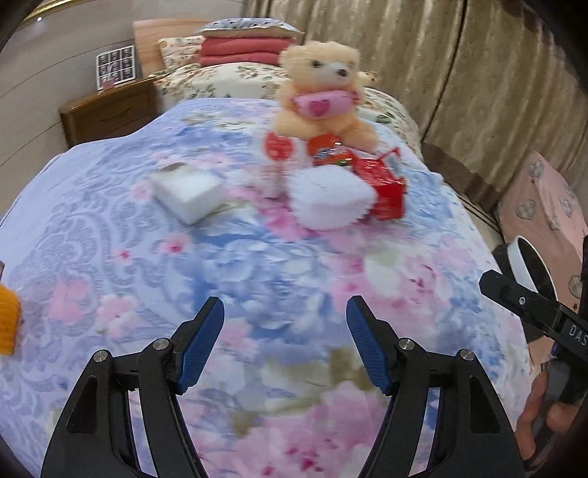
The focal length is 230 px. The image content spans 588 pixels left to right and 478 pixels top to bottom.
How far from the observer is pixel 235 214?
0.737 feet

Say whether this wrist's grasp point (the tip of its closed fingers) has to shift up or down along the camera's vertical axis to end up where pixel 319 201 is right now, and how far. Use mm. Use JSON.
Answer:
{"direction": "up", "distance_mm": 70}

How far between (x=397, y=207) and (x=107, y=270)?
29.4 centimetres

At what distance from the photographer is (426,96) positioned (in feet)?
4.079

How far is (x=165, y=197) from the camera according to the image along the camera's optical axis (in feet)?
0.668

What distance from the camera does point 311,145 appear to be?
24.1 centimetres

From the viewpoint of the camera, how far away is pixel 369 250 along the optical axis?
221 mm

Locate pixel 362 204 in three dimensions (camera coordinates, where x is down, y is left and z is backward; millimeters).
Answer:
(-37, -78, -213)

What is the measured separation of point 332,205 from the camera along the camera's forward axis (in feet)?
0.661

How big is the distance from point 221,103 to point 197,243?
0.445m

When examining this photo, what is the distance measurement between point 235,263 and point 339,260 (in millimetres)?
95

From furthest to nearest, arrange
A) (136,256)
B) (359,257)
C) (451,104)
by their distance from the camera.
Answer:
(451,104) → (359,257) → (136,256)

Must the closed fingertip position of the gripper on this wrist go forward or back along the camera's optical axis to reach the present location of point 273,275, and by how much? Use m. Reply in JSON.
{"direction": "forward", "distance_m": 0.055}

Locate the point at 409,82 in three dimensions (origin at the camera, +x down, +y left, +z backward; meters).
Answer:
(-1.234, -0.983, -1.233)

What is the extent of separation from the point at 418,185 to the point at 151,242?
15.64 inches

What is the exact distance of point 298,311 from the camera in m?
0.167

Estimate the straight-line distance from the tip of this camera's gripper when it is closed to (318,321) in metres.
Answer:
0.050

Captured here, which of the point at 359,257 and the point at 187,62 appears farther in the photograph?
the point at 187,62

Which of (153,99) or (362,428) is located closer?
(362,428)

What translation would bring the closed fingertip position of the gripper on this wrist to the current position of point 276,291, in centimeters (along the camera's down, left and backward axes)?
(0.4, 0.5, -4.5)

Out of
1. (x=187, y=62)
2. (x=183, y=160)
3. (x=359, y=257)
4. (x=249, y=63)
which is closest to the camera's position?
(x=359, y=257)

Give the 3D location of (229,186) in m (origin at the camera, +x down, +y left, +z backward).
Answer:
(-0.064, 0.062, -0.254)

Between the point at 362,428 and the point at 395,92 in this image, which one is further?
the point at 395,92

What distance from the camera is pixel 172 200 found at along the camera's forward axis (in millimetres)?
197

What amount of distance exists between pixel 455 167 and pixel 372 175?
1.921 m

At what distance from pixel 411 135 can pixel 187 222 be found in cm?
89.6

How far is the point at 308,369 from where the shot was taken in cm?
13.8
